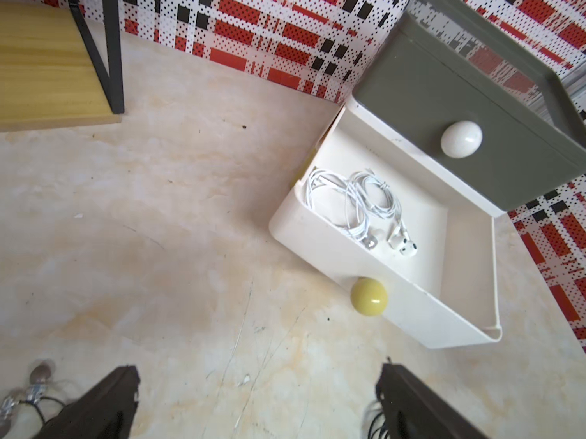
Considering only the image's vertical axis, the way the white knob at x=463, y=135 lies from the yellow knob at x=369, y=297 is up.
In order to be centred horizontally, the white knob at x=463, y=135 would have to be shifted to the left.
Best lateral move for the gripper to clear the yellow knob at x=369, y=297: left.
